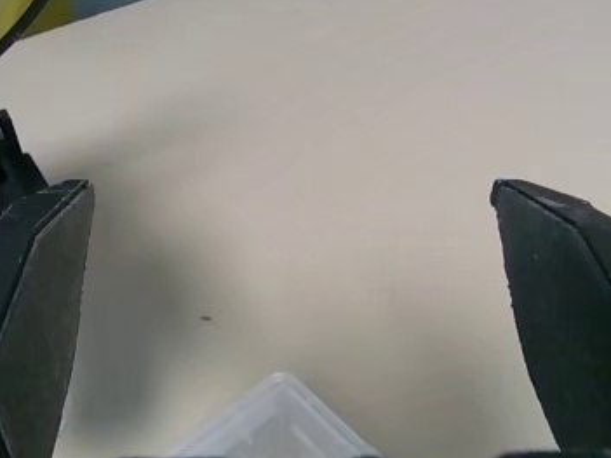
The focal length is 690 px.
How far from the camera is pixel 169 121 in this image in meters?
0.498

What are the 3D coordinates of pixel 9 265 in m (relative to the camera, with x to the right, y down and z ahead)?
(-0.041, 0.005, 0.091)

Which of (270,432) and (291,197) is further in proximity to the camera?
(291,197)

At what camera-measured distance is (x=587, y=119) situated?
1.359ft

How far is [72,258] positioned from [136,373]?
218mm

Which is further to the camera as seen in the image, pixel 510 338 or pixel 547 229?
pixel 510 338

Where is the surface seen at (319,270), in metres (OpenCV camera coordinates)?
(0.006, 0.021, 0.350)

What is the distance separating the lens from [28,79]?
0.617 meters

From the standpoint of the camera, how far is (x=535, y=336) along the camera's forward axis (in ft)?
0.374

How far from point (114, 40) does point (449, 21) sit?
0.326 metres

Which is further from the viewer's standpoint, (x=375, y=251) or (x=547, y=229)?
(x=375, y=251)

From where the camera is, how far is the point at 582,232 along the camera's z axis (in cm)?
10.4

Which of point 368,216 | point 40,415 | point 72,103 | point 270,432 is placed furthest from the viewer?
point 72,103

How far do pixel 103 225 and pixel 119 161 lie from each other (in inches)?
2.93

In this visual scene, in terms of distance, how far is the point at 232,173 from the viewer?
43.1cm

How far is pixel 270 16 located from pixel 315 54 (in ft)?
0.366

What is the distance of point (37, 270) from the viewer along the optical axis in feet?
0.310

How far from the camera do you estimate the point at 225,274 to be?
0.358 metres

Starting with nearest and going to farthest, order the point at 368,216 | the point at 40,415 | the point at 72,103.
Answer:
the point at 40,415, the point at 368,216, the point at 72,103

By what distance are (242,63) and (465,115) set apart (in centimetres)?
20.2

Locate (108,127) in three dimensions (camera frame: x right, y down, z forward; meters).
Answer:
(-0.151, -0.077, 0.509)

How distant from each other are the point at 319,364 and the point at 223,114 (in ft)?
0.806

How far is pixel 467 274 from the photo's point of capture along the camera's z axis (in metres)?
0.332
